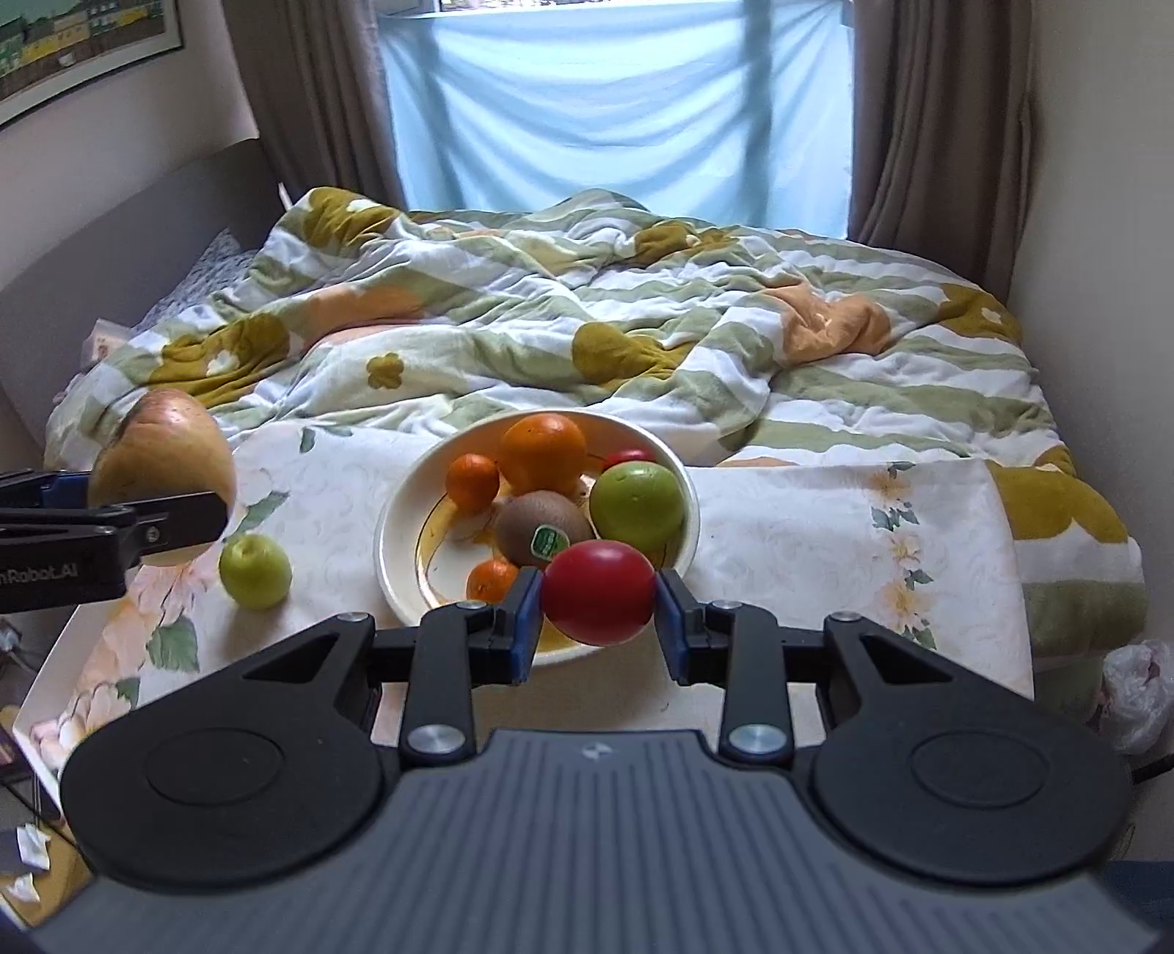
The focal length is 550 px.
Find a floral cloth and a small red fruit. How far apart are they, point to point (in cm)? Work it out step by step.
Floral cloth: at (844, 544), depth ≈ 32.5 cm
Small red fruit: at (599, 591), depth ≈ 12.3 cm
Difference in the image plane ≈ 16.4 cm
Depth difference = 32.5 − 12.3 = 20.2 cm
Distance = √(difference in the image plane² + depth difference²) = √(16.4² + 20.2²) = 26.0 cm
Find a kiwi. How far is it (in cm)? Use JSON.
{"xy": [540, 525], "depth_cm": 30.0}
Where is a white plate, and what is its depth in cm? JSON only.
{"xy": [397, 529], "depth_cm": 33.6}
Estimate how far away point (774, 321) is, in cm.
77.4
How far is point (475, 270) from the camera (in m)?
0.952
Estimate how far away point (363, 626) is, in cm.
8.7
